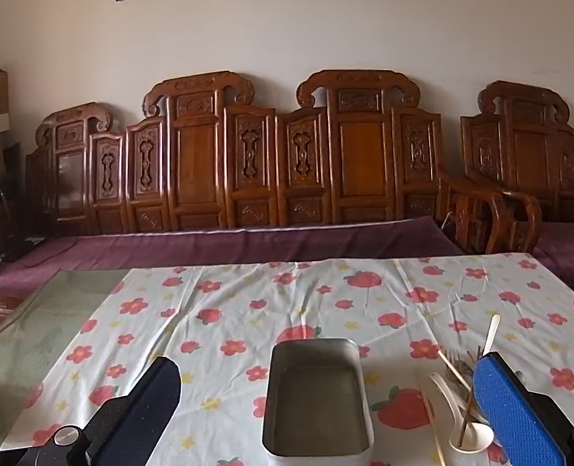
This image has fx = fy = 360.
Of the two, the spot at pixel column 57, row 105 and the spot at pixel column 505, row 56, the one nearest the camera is the spot at pixel column 505, row 56.
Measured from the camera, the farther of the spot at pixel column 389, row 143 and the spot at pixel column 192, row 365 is the spot at pixel column 389, row 143.
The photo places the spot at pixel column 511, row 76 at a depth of 135 centimeters.
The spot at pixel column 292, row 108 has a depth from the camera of 151 centimeters.
